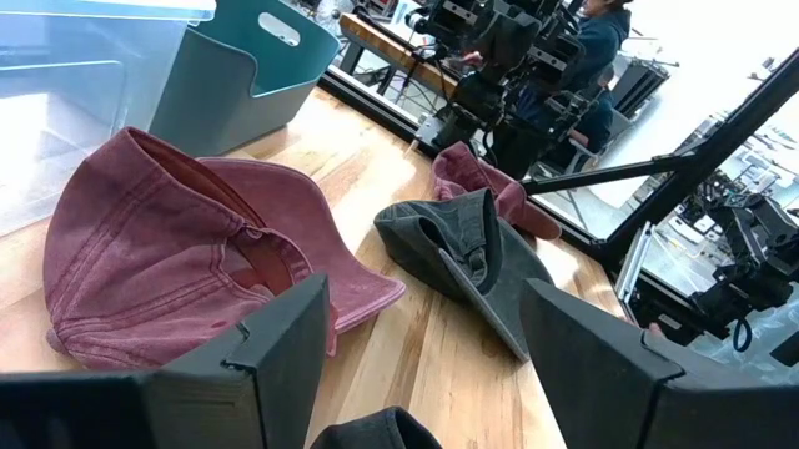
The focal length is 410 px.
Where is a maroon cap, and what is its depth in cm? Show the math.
Pixel: (189, 251)
Opposite edges: (43, 253), (339, 234)
Size in pixels = √((339 − 43)² + (253 − 234)²) = 297 px
Physical size ≈ 20.8 cm
Depth = focal length × physical size ÷ size in pixels = 410 × 20.8 ÷ 297 = 28.7 cm
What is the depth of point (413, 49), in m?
1.760
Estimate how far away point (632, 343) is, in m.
0.070
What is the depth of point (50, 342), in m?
0.195
